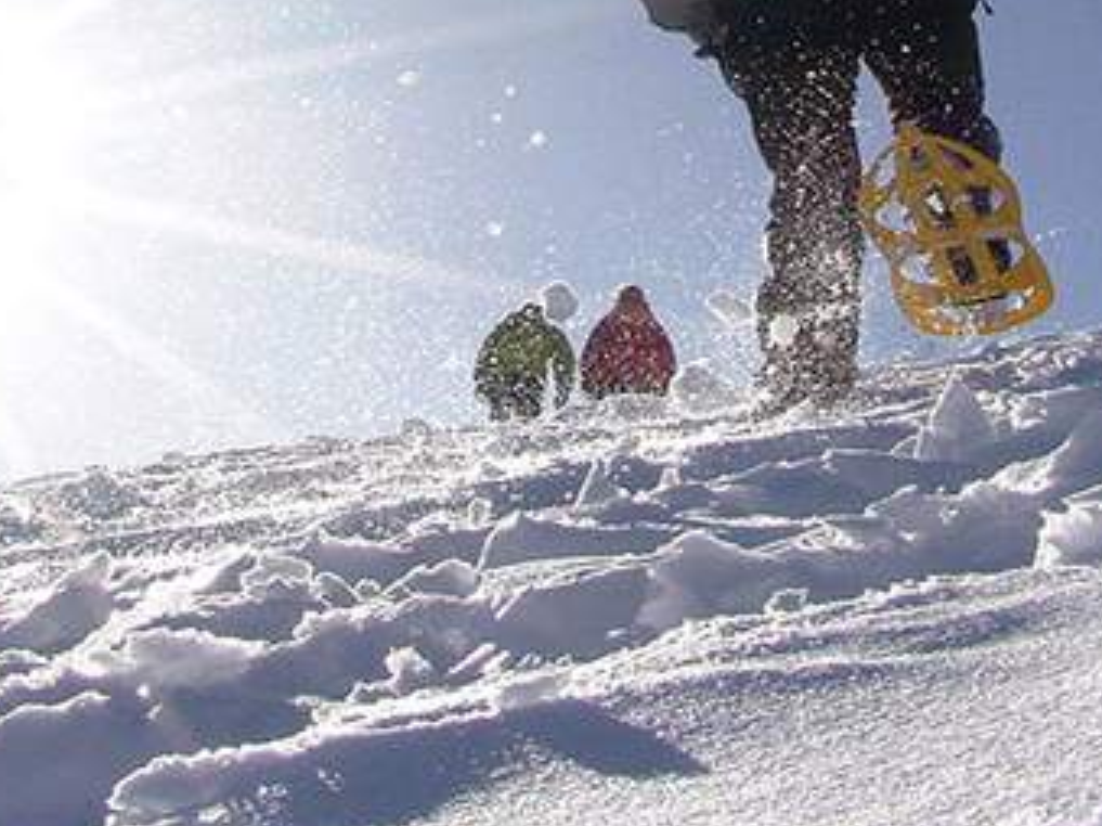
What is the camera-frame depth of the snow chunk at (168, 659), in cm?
209.6
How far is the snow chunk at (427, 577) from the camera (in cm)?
257.8
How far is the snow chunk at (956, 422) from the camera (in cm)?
307.8
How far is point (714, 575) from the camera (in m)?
2.216
